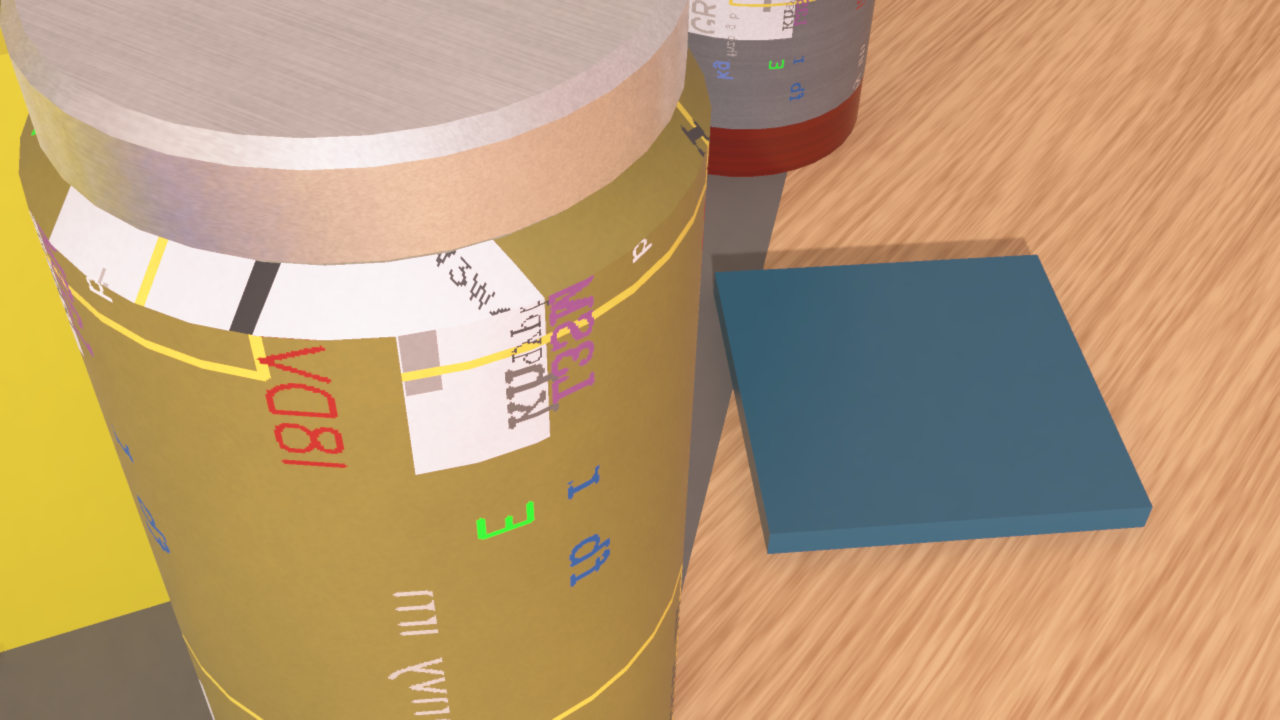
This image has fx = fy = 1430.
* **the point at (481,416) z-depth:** 15.0 centimetres
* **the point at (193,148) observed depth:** 12.8 centimetres
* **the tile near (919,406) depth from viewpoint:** 30.3 centimetres
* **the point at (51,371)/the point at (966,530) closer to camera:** The point at (51,371)
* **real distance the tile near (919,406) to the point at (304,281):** 18.9 centimetres
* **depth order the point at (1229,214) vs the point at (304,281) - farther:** The point at (1229,214)
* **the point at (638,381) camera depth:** 16.4 centimetres
